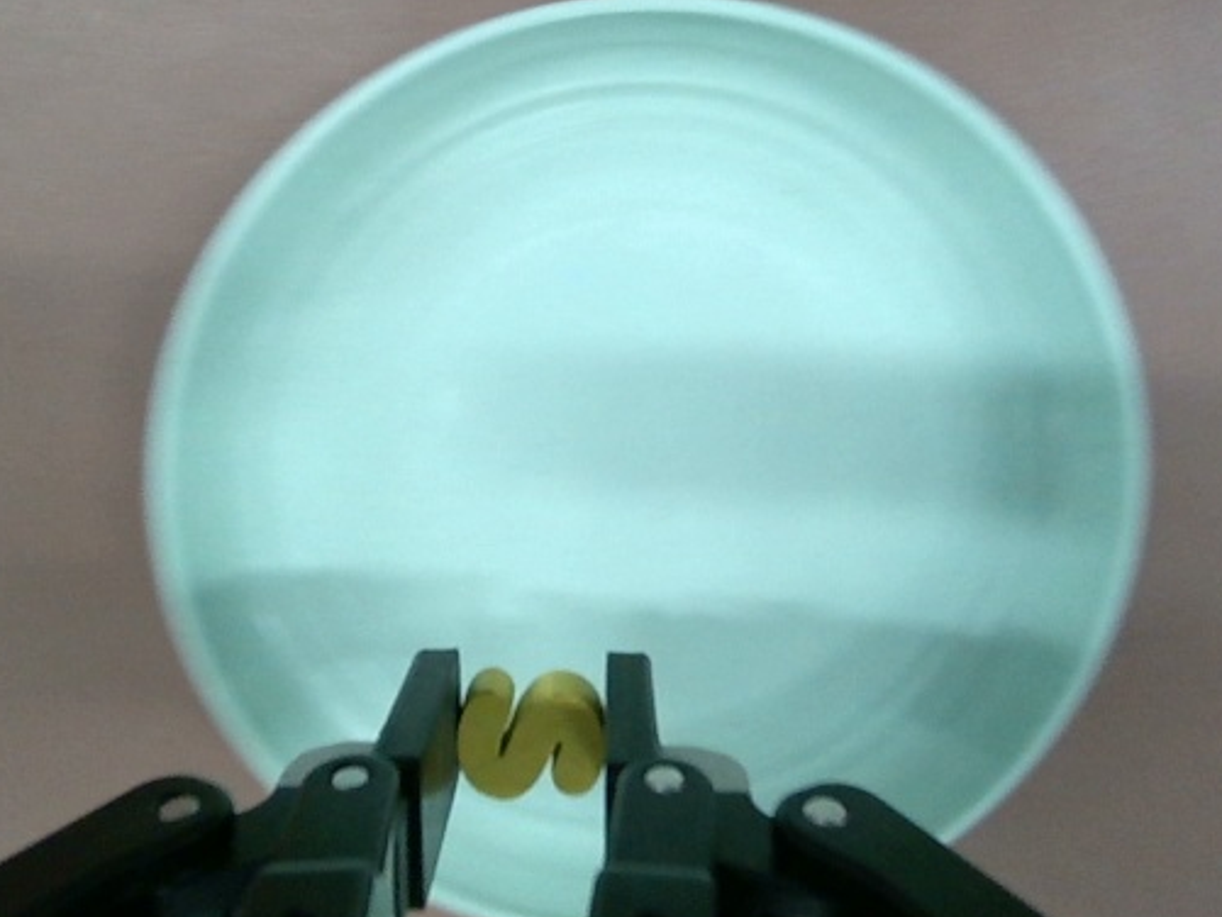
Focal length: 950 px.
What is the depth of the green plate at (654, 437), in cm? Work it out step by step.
Real size ≈ 19.5 cm
Edge pixels: (160, 363), (1147, 445)
Size in the image = √((1147 − 160)² + (445 − 363)²) = 990 px
Depth = focal length × real size ÷ size in the image = 950 × 19.5 ÷ 990 = 18.7 cm
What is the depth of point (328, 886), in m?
0.092
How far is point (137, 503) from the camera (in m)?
0.213
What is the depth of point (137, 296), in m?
0.205
